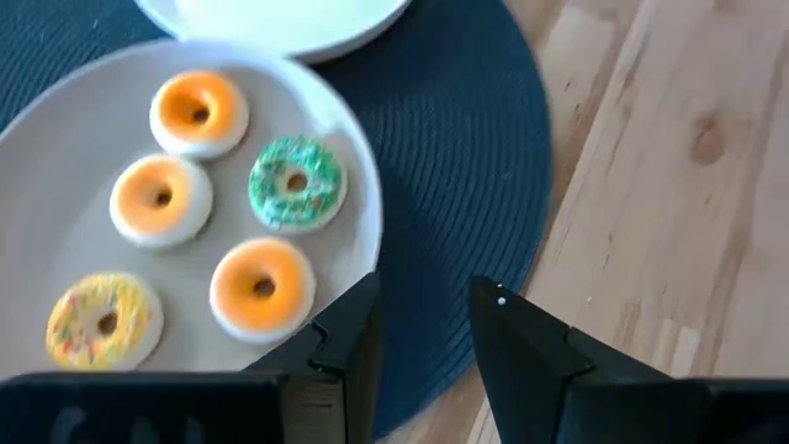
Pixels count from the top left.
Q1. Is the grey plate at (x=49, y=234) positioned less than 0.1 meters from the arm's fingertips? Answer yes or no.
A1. no

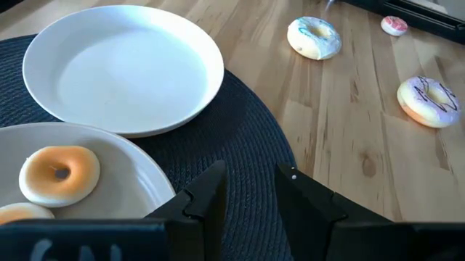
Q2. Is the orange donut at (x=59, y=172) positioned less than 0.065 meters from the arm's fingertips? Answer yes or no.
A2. no

